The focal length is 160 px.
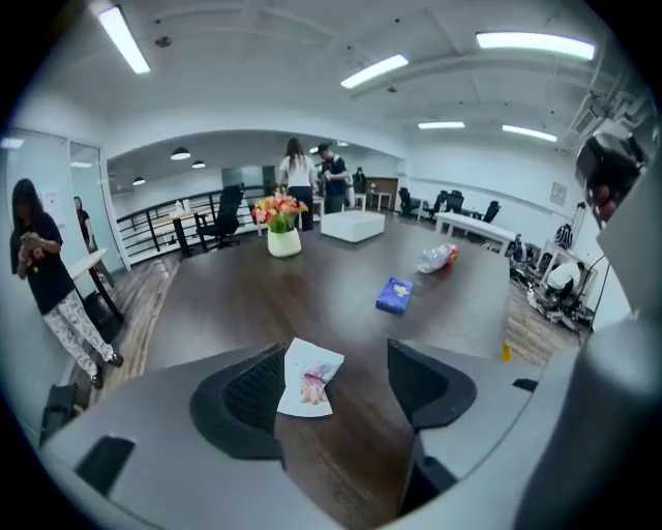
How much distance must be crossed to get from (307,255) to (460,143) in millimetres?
6209

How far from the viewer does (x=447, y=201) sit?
3.587 meters

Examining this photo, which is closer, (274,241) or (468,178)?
(274,241)

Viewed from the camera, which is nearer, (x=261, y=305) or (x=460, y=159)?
(x=261, y=305)

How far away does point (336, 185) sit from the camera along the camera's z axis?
7.882ft

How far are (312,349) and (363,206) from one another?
4365mm

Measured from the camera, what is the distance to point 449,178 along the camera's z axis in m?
4.206

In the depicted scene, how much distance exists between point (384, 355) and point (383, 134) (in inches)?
237.20

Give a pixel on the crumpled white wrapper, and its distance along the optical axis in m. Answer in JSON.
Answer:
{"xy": [310, 379], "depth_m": 0.159}

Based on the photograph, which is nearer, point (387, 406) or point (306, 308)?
point (387, 406)

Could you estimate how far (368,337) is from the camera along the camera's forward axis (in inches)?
9.01

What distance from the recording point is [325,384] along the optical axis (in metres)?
0.161

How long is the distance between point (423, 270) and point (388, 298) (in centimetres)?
18.1

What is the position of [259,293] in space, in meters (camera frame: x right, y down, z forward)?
(-0.175, 0.060, 0.320)

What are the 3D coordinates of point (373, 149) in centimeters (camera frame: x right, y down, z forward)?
(108.9, -364.5, 418.8)

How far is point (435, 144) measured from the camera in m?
4.020

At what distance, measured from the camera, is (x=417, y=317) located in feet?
0.879

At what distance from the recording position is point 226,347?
0.191 metres
